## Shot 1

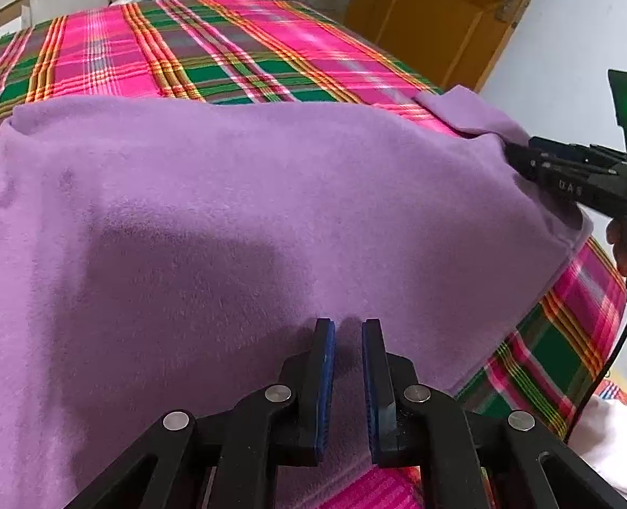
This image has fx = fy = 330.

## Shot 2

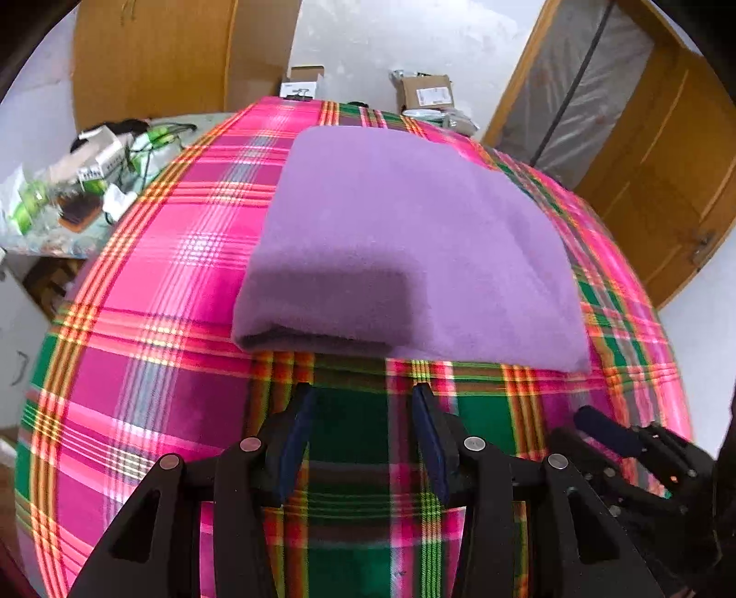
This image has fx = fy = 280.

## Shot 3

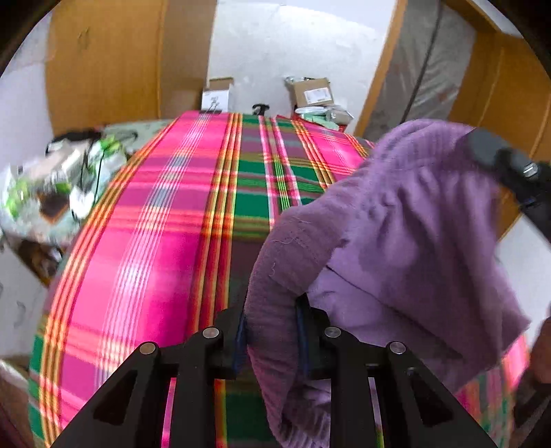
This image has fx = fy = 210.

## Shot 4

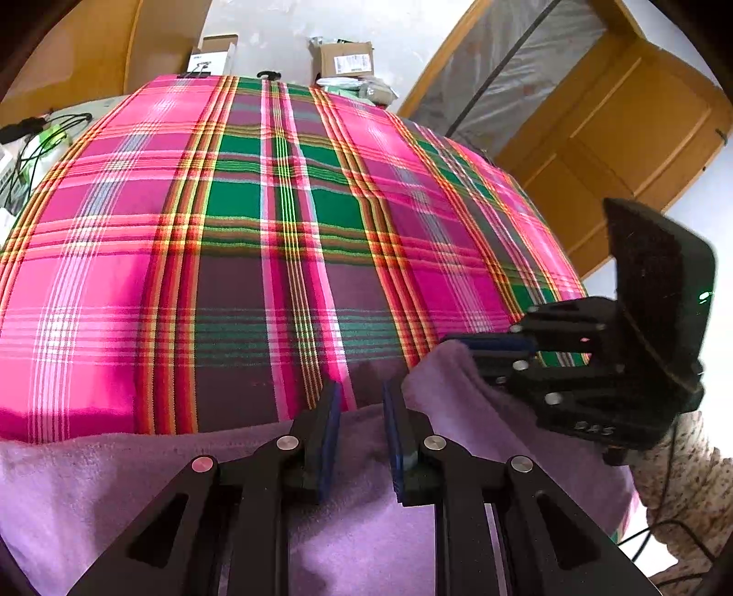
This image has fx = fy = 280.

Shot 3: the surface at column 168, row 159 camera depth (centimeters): 27.8
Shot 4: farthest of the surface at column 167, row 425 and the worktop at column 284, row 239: worktop at column 284, row 239
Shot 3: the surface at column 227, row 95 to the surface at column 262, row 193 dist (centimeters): 103.6
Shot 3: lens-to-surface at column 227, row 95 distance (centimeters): 96.4
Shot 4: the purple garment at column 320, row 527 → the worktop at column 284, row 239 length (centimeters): 15.6
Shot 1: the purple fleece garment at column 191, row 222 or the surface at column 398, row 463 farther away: purple fleece garment at column 191, row 222
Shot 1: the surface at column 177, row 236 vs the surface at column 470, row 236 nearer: surface at column 177, row 236
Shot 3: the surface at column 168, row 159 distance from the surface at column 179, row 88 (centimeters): 76.5
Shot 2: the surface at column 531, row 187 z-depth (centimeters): 38.5
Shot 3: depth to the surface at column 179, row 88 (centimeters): 72.5
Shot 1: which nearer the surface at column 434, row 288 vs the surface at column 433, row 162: surface at column 434, row 288
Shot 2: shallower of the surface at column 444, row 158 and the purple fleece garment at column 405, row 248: purple fleece garment at column 405, row 248
